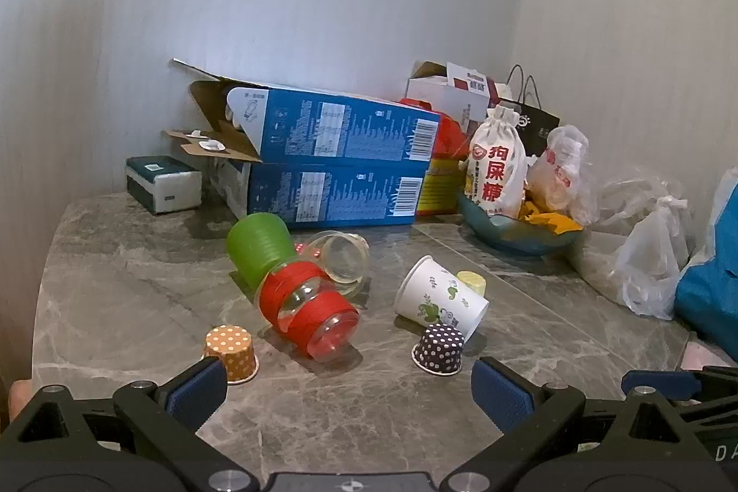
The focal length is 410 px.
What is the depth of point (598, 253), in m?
0.59
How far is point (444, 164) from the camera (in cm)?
74.0
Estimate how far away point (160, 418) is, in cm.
7.7
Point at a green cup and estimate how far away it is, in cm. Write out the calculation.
Position in the image: (259, 239)
Endpoints: (235, 265), (284, 224)
Span in the image = √((284 - 235)² + (265 - 224)²) = 64 px
Actual span ≈ 6.8 cm
Depth = focal length · actual span / span in the image = 410 · 6.8 / 64 = 43.6 cm
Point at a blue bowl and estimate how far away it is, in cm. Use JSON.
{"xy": [500, 232], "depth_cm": 62.0}
